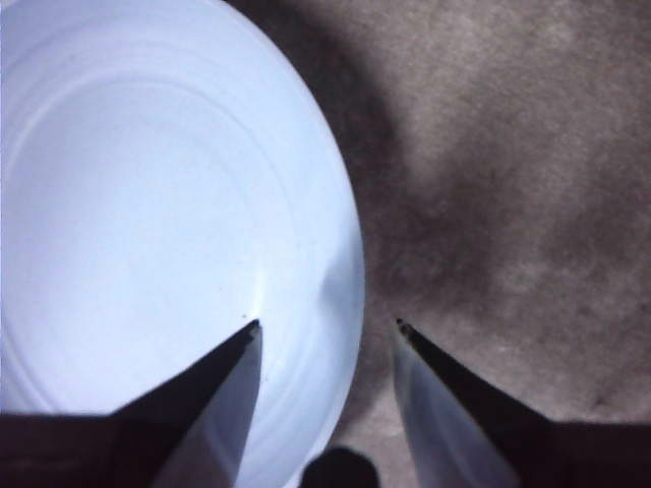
[request] For the log: distance between the plate @ (x=153, y=203) and point (x=339, y=325) in inches? A rough figure will do.
[reply] 3
[request] Estimate how far from the lens the plate @ (x=153, y=203) is. Answer in inches. A rough figure will do.
[reply] 7
[request] For this image, is point (x=438, y=218) less than 10 inches away from the camera? Yes or no?
[reply] yes
